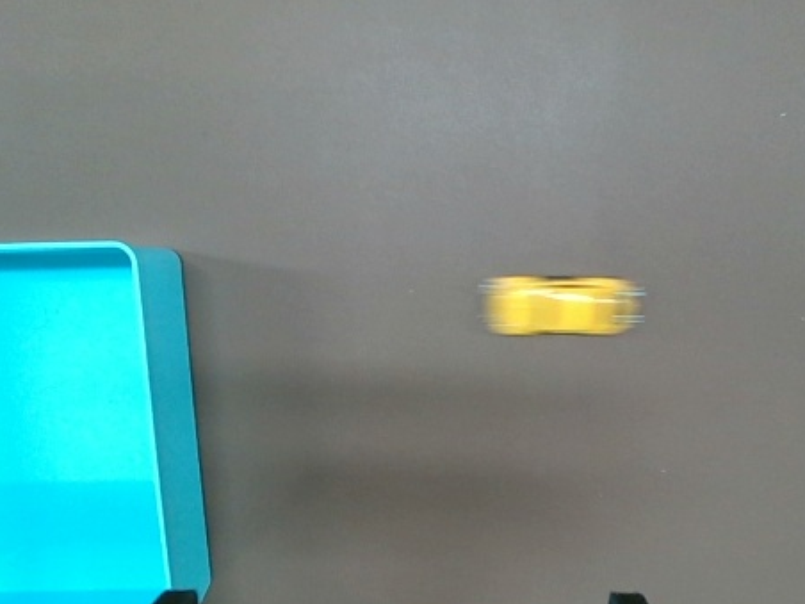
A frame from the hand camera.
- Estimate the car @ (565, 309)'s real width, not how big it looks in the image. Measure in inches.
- 1.8 inches.
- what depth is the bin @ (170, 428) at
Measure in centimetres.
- 51.5 centimetres.
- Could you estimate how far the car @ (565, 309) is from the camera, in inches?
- 22.1 inches.
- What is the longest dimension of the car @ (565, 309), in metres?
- 0.130 metres.
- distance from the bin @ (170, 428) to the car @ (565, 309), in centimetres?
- 32.0 centimetres.
